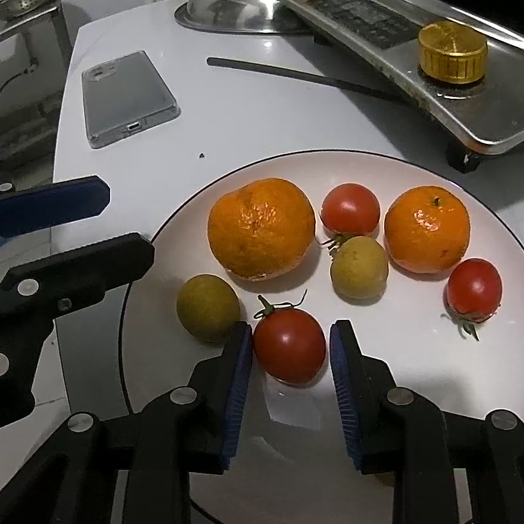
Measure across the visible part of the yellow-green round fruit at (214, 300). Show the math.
Real span ≈ 2.5 cm
Edge pixels: (185, 330), (230, 285)
Span in the image = √((230 - 185)² + (330 - 285)²) = 64 px
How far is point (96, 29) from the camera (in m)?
0.449
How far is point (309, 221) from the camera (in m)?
0.137
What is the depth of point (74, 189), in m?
0.123
